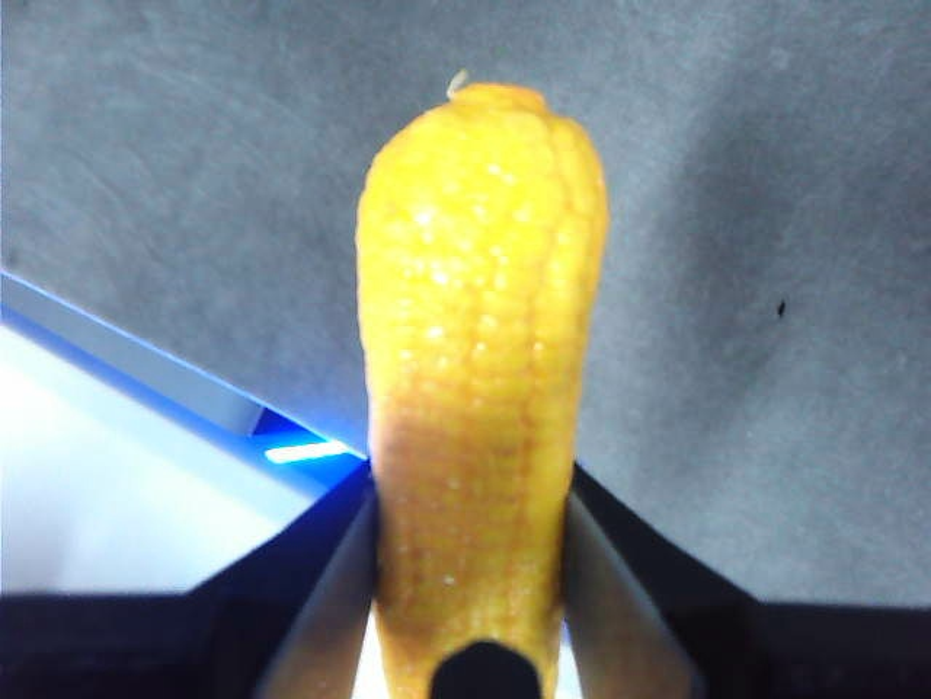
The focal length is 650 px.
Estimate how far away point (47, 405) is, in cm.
31.9
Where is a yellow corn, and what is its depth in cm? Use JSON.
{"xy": [483, 204], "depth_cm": 9.3}
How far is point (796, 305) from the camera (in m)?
0.260
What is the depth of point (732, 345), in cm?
26.5
